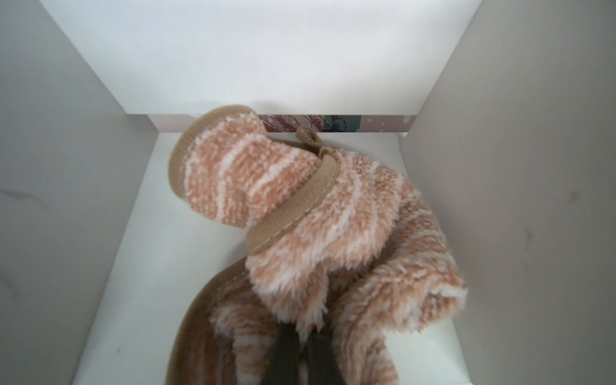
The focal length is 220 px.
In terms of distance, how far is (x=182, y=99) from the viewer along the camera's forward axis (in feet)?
0.371

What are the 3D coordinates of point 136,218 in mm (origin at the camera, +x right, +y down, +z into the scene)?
(-95, 16, 121)

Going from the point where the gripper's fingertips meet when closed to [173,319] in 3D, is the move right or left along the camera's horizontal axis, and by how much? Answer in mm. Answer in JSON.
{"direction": "left", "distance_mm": 62}

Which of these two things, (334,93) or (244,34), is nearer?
(244,34)

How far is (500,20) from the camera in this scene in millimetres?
77

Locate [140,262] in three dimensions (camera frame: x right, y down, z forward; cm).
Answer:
(-8.5, 3.6, 11.2)

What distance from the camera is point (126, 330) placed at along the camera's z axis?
3.90 inches

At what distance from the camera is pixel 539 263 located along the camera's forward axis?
0.071m

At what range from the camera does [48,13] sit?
81mm

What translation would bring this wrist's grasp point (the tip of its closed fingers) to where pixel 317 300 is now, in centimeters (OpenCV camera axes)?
(0.5, -1.2, -1.7)

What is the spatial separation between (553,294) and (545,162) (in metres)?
0.038

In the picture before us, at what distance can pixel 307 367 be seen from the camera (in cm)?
6.6

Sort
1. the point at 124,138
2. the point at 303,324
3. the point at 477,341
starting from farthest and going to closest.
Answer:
the point at 124,138 > the point at 477,341 > the point at 303,324

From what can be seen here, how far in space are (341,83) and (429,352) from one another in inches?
5.25

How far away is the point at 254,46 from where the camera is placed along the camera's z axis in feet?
0.309

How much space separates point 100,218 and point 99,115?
47 mm

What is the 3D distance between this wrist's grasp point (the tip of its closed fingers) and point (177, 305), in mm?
62

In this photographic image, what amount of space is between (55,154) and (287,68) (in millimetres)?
101

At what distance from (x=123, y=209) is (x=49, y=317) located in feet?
0.164

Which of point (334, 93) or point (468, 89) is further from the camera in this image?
point (334, 93)

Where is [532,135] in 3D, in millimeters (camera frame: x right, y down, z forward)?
(74, -16, 70)

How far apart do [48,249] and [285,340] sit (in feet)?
0.319

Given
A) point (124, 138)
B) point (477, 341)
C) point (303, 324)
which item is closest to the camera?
point (303, 324)

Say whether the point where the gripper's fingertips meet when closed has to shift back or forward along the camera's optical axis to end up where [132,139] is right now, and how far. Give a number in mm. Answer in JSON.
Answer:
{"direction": "forward", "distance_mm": 29}

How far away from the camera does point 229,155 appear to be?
8.2 centimetres

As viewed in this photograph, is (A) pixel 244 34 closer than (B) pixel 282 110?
Yes

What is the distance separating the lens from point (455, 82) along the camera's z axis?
0.100 metres
